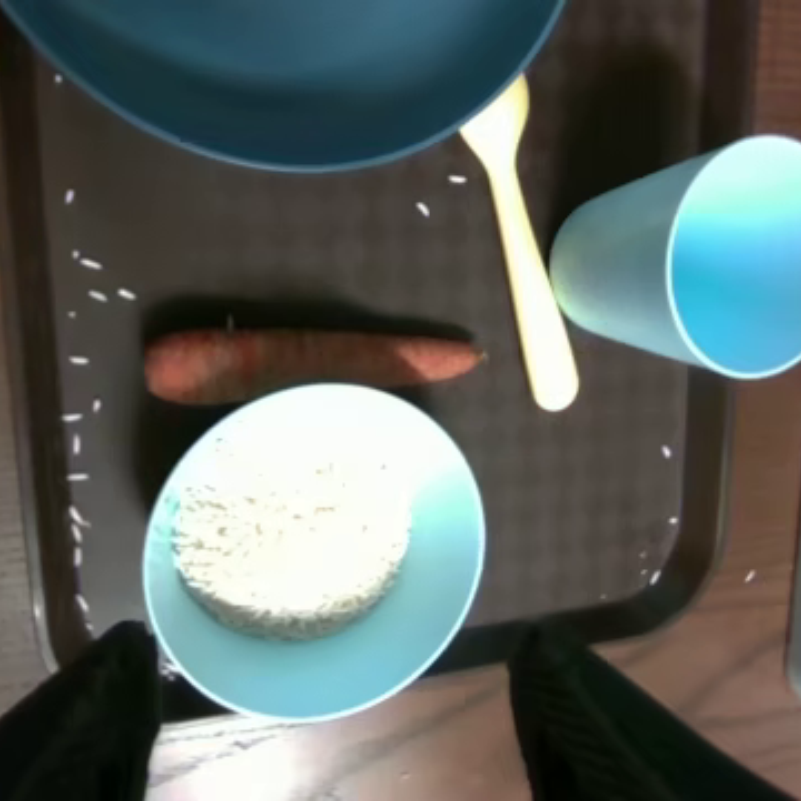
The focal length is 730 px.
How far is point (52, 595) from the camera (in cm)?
26.5
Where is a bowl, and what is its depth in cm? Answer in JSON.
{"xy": [312, 546], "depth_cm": 28.2}
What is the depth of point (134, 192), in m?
0.25
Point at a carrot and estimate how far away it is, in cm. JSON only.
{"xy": [303, 363], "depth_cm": 26.0}
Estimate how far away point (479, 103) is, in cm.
23.4
